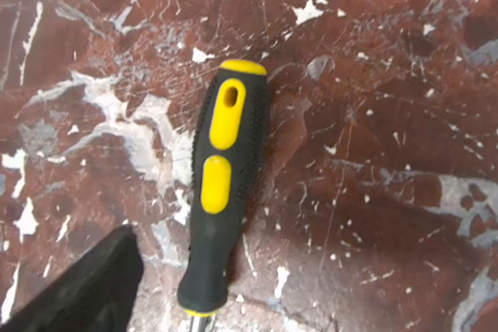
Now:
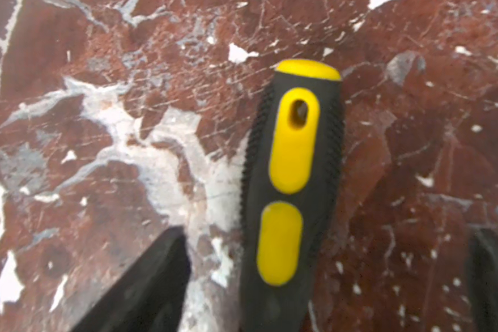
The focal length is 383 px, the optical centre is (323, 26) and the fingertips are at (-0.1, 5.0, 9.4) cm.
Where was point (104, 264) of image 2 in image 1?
[97, 208]
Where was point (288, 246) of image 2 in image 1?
[221, 187]
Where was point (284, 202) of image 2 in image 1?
[219, 156]
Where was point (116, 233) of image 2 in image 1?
[107, 185]
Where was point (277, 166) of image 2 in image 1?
[215, 131]
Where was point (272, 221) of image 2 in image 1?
[211, 169]
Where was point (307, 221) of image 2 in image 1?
[235, 169]
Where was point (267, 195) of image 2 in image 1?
[208, 151]
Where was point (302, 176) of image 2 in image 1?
[231, 138]
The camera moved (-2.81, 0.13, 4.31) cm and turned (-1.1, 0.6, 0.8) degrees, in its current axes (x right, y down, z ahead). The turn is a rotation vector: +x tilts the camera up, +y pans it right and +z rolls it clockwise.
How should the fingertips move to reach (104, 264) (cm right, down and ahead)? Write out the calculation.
In image 1: (97, 208)
Lens distortion: small
With the camera's turn undone = (97, 208) rotated by (1.1, -0.6, -0.8) degrees = (96, 203)
Disparity in y = 203 − 264 = -61 px
Pixels from centre = 203 − 26 = 177 px
Depth = (focal length × move down − pixels from centre × move ahead) ÷ disparity = (383 × 0.13 − 177 × 4.31) ÷ (-61) = (49.79 − 762.87) ÷ (-61) = -713.08 ÷ (-61) = 11.7 cm
Right of the camera ≈ -6.7 cm
Down from the camera ≈ 6.8 cm
From the fingertips = (right, down, depth) − fingertips = (-6.7, 6.8, 11.7) − (-0.1, 5.0, 9.4) = (-6.6, 1.8, 2.3) cm
Would the fingertips close on that exact spot? no
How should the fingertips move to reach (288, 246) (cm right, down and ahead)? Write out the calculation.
In image 1: (221, 187)
Lens distortion: small
With the camera's turn undone = (221, 187) rotated by (1.1, -0.6, -0.8) degrees = (220, 180)
Disparity in x = 220 − 288 = -68 px
Pixels from centre = 220 − 323 = -103 px
Depth = (focal length × move right − pixels from centre × move ahead) ÷ disparity = (383 × (-2.81) − (-103) × 4.31) ÷ (-68) = (-1076.23 − (-443.93)) ÷ (-68) = -632.3 ÷ (-68) = 9.3 cm
Right of the camera ≈ -0.8 cm
Down from the camera ≈ 5.0 cm
From the fingertips = (right, down, depth) − fingertips = (-0.8, 5.0, 9.3) − (-0.1, 5.0, 9.4) = (-0.7, 0.0, -0.1) cm
Would the fingertips close on that exact spot? yes
